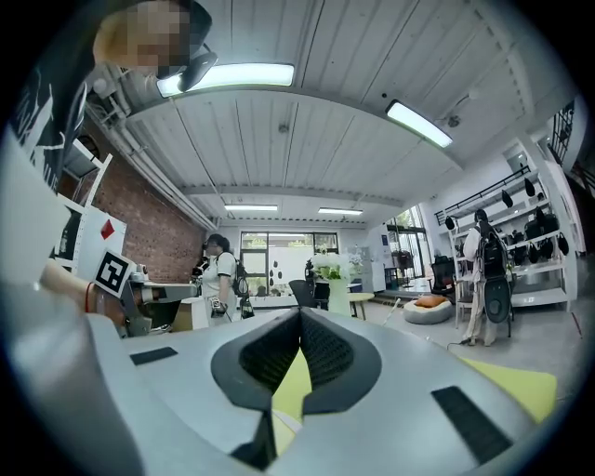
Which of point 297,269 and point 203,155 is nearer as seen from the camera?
point 203,155

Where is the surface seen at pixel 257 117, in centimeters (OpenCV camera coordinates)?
(-54.1, -156.2, 142.8)

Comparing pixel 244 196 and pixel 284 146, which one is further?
pixel 244 196

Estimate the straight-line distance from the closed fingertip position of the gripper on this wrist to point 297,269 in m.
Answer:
4.751

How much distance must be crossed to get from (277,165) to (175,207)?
2595 mm

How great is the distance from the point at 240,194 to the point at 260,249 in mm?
2230

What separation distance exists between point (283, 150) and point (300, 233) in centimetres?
331.6

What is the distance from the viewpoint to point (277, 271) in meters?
4.613

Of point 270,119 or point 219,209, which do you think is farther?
point 219,209

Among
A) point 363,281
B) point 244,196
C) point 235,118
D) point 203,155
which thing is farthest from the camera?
point 363,281

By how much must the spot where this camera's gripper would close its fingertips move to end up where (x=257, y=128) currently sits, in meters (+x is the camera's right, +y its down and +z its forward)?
(-0.572, -1.571, 1.486)

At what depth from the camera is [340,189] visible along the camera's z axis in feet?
10.075

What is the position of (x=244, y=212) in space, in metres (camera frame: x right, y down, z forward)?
(-1.684, -0.816, 4.078)

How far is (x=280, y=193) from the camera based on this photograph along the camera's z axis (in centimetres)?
292.1

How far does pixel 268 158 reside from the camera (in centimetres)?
216.2

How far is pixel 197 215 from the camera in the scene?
3124mm

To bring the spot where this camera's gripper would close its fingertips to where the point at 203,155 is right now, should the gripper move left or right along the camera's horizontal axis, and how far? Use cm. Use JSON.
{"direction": "left", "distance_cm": 161.5}

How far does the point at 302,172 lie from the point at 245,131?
1252 mm

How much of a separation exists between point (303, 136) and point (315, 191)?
142.2cm

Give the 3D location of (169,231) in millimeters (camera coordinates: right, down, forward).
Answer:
(-2859, -159, 2447)

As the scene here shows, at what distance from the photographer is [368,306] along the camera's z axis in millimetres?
3774

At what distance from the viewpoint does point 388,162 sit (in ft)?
7.019

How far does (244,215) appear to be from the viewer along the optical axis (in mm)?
4328

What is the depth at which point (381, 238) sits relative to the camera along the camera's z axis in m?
5.089

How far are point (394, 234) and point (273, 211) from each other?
4971mm

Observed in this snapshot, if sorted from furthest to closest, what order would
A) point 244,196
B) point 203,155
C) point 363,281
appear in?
point 363,281 > point 244,196 > point 203,155

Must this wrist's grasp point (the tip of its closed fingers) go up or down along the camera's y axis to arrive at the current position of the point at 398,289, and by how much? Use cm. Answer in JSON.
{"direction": "down", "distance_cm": 165.6}
